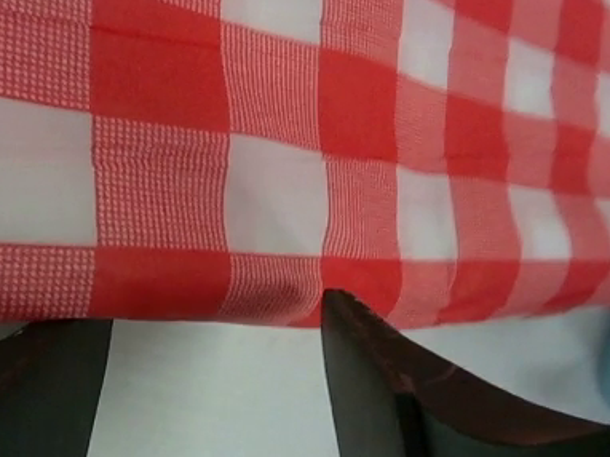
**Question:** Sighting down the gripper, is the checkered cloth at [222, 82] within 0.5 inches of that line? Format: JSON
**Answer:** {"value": false}

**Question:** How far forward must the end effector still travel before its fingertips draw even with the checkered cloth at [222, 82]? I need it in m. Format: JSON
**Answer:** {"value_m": 0.039}

